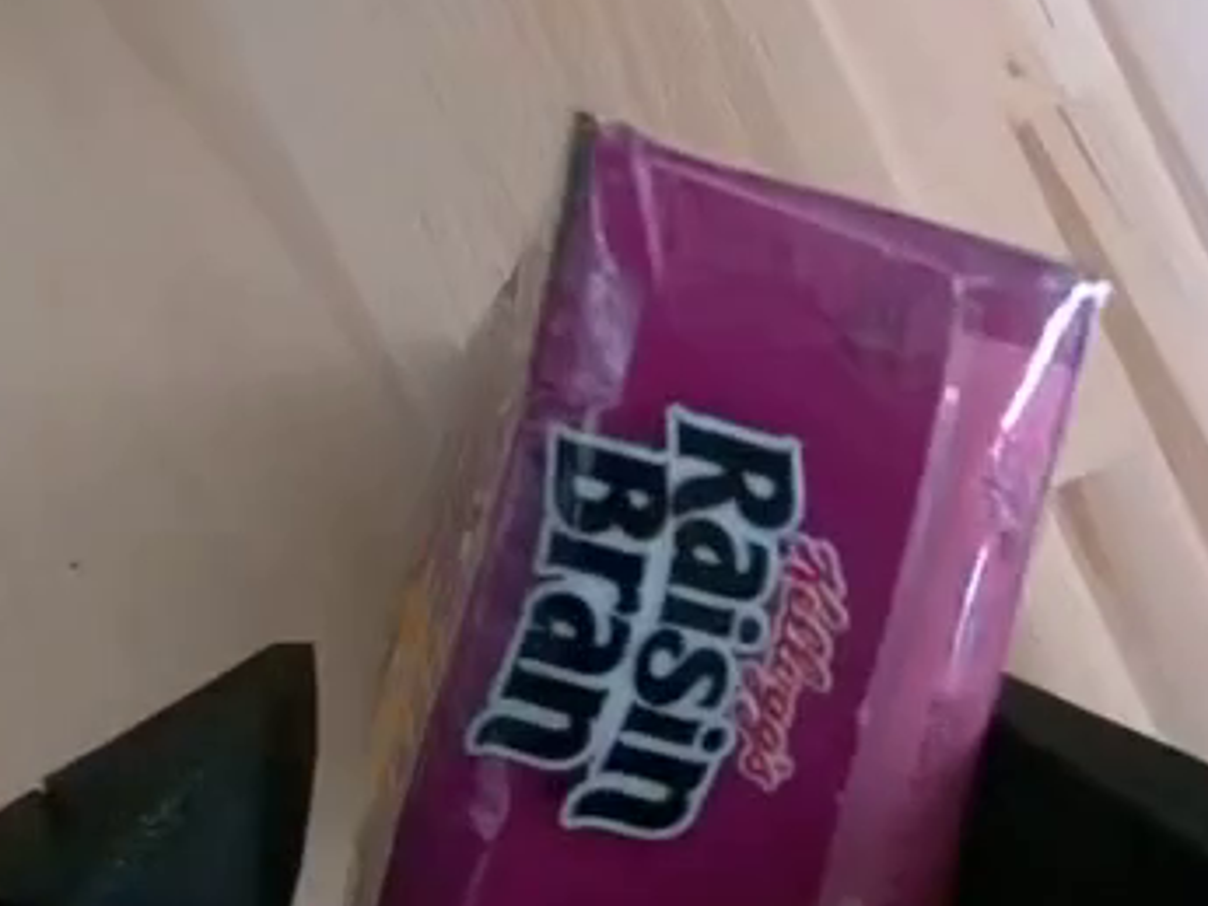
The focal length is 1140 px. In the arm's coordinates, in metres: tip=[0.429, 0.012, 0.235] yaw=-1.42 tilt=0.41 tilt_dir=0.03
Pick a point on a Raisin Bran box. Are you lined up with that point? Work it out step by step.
Raisin Bran box: pixel (712, 683)
Where the gripper would land: (613, 683)
Offset right in the picture ≈ 0.003 m
Offset up in the picture ≈ 0.003 m
Picture right, in the arm's axes = (cos(yaw), sin(yaw)) = (cos(-1.42), sin(-1.42)) = (0.150, -0.989)
Picture up, in the arm's axes = (-sin(yaw), cos(yaw)) = (0.989, 0.150)
Move = offset right * picture right + offset up * picture up = 0.003 * (0.150, -0.989) + 0.003 * (0.989, 0.150) = (0.003, -0.003) m
Target = tip + move = (0.429, 0.012) + (0.003, -0.003) = (0.432, 0.009) m
Length of the move = sqrt(0.003^2 + (-0.003)^2) = 0.004 m
Lined up (within 0.02 m)? 0.004 < 0.02, so yes
